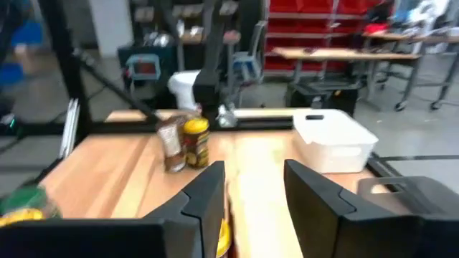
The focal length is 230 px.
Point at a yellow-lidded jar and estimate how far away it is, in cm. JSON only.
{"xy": [196, 125], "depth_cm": 49.0}
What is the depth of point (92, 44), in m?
4.191
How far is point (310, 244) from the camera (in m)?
0.077
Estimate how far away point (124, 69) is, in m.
2.436
